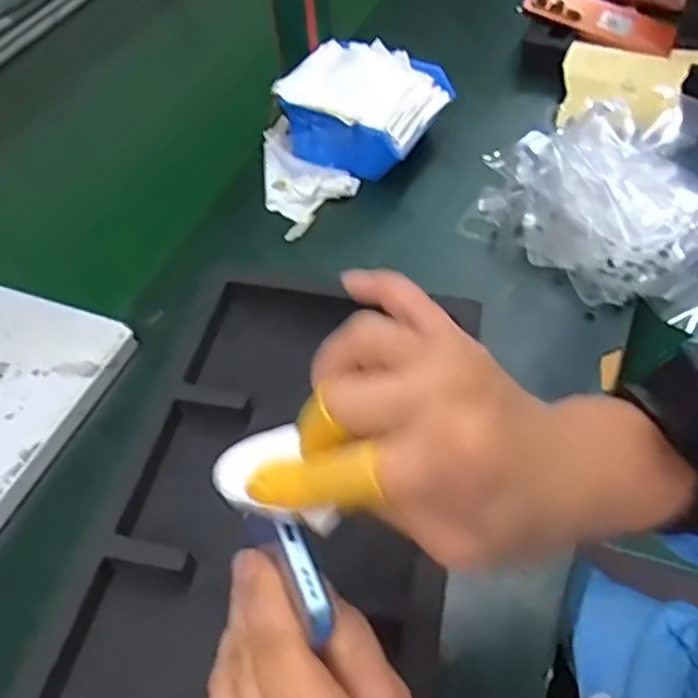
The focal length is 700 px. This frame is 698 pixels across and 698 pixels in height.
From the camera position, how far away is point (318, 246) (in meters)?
0.640

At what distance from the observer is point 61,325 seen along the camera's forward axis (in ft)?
1.813

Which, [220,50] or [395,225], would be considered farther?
[220,50]

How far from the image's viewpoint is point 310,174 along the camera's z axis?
66.5 cm

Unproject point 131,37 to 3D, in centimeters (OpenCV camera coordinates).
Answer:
(-52.4, -74.8, 167.8)

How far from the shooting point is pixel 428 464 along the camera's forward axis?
23.8cm

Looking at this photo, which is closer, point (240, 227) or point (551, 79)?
point (240, 227)

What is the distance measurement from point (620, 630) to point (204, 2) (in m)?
1.602

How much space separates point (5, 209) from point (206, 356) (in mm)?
1415

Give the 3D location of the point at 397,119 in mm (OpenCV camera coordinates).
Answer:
(43, -207, 628)

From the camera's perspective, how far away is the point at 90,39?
1.586m

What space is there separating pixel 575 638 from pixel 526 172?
38.9 cm

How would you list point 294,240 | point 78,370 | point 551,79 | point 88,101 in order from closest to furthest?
point 78,370 → point 294,240 → point 551,79 → point 88,101

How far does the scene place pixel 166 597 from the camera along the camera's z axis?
41.5 centimetres

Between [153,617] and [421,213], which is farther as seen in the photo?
[421,213]

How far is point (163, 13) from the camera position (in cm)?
166.4

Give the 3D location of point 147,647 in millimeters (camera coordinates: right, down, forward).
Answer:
(-115, 170, 397)

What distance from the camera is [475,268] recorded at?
623mm

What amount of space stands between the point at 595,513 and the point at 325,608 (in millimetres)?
107

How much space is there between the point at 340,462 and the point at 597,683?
0.387 m

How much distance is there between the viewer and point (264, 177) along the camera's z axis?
0.686 metres

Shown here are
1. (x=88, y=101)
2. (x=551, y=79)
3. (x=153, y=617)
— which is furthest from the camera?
(x=88, y=101)

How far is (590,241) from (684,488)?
1.189 ft
